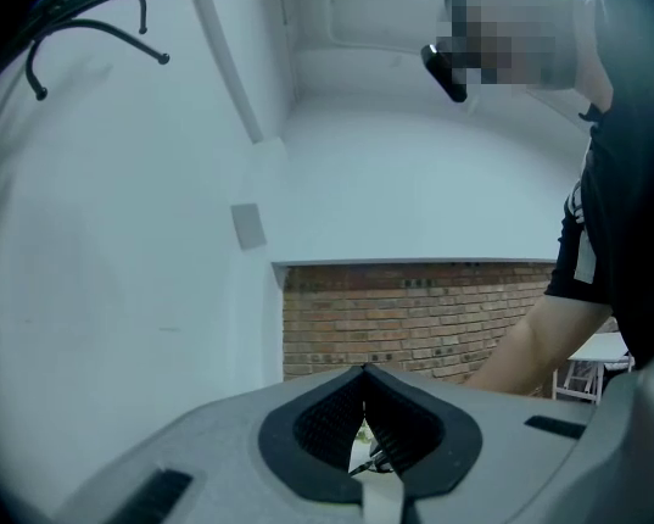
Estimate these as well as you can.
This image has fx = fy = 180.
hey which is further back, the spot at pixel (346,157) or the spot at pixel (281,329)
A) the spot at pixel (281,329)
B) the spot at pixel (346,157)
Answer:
B
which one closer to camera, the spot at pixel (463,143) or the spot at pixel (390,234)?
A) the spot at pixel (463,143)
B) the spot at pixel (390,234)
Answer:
B
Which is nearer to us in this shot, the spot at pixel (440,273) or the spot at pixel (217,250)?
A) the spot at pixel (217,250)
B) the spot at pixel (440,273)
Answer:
A
